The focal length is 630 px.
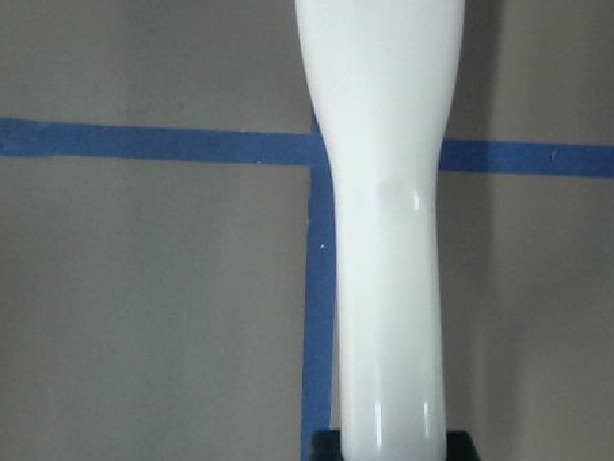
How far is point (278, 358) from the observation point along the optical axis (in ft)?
0.687

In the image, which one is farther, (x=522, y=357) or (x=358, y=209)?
(x=522, y=357)

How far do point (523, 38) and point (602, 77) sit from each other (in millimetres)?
28

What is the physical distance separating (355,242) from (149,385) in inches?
4.26

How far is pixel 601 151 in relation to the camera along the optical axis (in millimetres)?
194

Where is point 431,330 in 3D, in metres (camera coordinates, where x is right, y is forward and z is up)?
(0.028, 0.139, -0.022)

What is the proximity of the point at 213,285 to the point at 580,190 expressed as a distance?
4.80 inches

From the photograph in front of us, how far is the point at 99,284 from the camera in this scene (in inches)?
8.19

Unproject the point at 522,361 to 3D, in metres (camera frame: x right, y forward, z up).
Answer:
(0.072, 0.207, -0.044)

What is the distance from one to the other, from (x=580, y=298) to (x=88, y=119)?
167mm

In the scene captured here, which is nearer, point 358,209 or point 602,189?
point 358,209

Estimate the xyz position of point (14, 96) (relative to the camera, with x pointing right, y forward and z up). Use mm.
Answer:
(-90, 199, 41)

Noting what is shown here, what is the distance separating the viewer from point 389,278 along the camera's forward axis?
137 millimetres

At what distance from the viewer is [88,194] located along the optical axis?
0.667ft

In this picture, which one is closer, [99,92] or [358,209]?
[358,209]

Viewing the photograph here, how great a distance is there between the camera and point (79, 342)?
21.2 cm

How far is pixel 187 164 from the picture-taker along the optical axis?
0.657ft

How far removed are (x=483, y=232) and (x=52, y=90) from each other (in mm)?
141

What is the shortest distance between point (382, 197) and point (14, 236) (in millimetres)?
130

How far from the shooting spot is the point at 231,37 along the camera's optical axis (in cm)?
19.3

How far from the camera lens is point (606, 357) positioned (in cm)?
20.5
